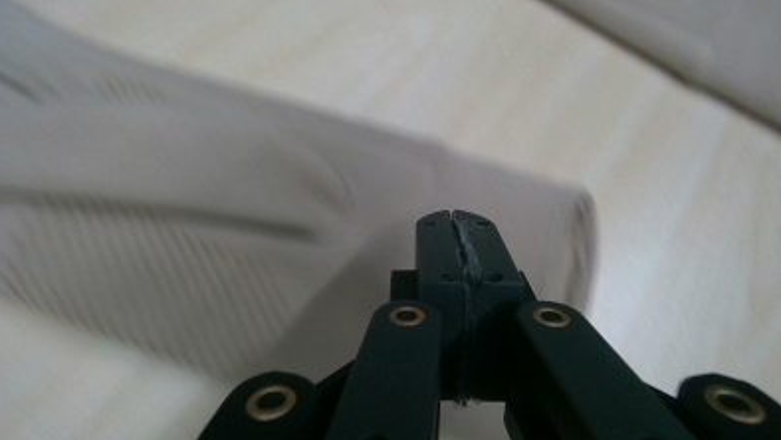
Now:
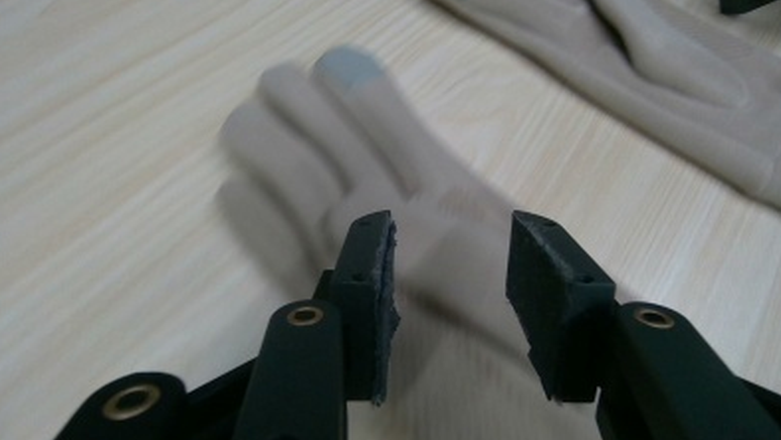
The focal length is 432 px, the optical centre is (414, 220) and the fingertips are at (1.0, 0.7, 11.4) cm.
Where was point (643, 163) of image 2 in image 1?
[580, 53]
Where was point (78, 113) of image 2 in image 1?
out of view
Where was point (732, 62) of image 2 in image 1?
out of view
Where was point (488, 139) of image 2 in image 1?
[425, 32]
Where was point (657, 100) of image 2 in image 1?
out of view
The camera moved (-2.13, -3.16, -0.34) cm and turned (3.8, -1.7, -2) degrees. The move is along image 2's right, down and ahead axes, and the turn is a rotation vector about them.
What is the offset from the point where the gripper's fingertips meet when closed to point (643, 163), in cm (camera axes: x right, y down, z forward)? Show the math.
Same point in image 1: (580, 53)
Lens distortion: small
Without the rotation = (580, 53) rotated by (-3.8, 1.7, 2) degrees = (596, 89)
Shift in y = 89 - 163 = -74 px
Pixels from centre = 89 - 220 = -131 px
Depth = (focal length * move down - pixels from centre * move ahead) / shift = (432 * (-3.16) - (-131) * (-0.34)) / (-74) = (-1365.12 - 44.54) / (-74) = -1409.66 / (-74) = 19.0 cm
Right of the camera = (x - centre x) * depth / focal length = (643 - 414) * 19.0 / 432 = 10.1 cm
Down from the camera = (y - centre y) * depth / focal length = (163 - 220) * 19.0 / 432 = -2.5 cm
From the fingertips = (right, down, depth) - fingertips = (10.1, -2.5, 19.0) - (1.0, 0.7, 11.4) = (9.1, -3.2, 7.6) cm
Would closing now pinch that exact spot? no
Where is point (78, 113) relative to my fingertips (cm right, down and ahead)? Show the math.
Same point in image 1: out of view, so can't triangulate
Estimated depth ≈ 16.9 cm
Right of the camera ≈ -13.3 cm
Down from the camera ≈ -4.2 cm
From the fingertips = (right, down, depth) - fingertips = (-13.3, -4.2, 16.9) - (1.0, 0.7, 11.4) = (-14.3, -4.9, 5.5) cm
Would closing now pinch that exact spot? no
